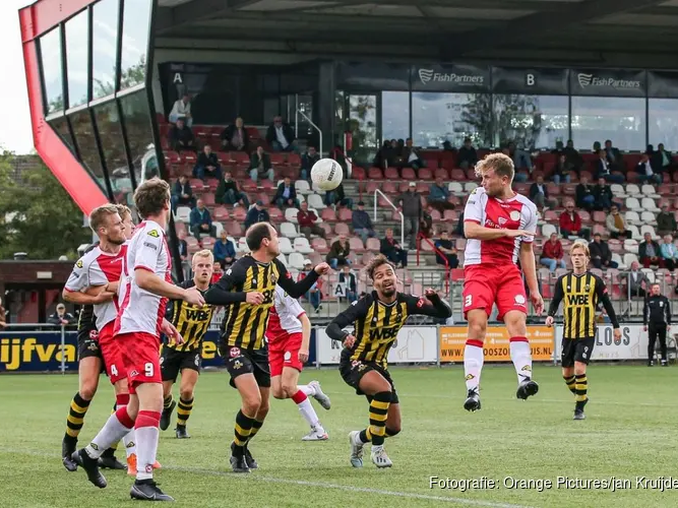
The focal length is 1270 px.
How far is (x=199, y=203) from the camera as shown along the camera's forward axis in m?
31.5

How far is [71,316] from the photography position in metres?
30.3

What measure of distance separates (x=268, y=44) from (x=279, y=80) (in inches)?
78.0

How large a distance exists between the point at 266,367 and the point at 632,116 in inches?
1316

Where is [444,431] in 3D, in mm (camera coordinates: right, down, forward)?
(1120, 1879, 13457)

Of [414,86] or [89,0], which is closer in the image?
[89,0]

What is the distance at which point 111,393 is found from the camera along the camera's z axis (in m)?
21.8

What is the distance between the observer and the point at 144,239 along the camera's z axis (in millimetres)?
8163

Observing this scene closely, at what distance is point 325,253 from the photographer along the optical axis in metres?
32.4

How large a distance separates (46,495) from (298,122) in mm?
31897

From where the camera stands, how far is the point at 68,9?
100ft

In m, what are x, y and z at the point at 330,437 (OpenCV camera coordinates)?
(-0.08, 1.87, 12.99)

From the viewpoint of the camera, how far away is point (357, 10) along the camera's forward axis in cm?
3884

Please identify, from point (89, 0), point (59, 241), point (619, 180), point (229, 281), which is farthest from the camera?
point (59, 241)

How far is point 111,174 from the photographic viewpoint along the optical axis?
30.7 m

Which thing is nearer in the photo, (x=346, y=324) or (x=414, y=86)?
(x=346, y=324)

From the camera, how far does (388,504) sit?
309 inches

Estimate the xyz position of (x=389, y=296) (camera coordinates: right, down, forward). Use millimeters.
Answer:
(404, 335, 10105)

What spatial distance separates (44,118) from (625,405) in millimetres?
20793

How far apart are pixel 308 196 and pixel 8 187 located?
41010 mm

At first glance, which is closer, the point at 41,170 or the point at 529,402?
the point at 529,402

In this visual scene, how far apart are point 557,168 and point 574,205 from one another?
2.49 meters

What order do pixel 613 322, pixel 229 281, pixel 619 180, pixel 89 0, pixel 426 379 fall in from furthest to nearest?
pixel 619 180 → pixel 89 0 → pixel 426 379 → pixel 613 322 → pixel 229 281
